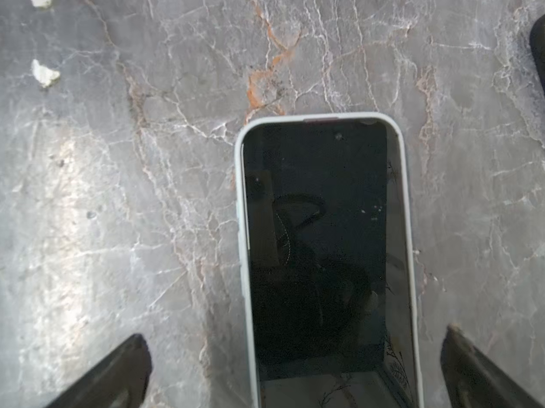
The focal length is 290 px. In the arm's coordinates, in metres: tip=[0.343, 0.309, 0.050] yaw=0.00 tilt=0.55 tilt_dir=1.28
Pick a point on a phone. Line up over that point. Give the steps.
Phone: at (329, 289)
Going straight down, the gripper lands at: (275, 312)
Offset right in the picture ≈ 0.025 m
Offset up in the picture ≈ 0.008 m
Picture right, in the arm's axes = (cos(yaw), sin(yaw)) = (cos(0.00), sin(0.00)) = (1.000, 0.000)
Picture up, in the arm's axes = (-sin(yaw), cos(yaw)) = (0.000, 1.000)
Move = offset right × picture right + offset up × picture up = 0.025 × (1.000, 0.000) + 0.008 × (0.000, 1.000) = (0.025, 0.008) m
Goal = tip + move = (0.343, 0.309) + (0.025, 0.008) = (0.368, 0.317) m
Distance to move = √(0.025² + 0.008²) = 0.026 m
Lined up before the move (within 0.02 m)? 0.026 ≥ 0.02, so no
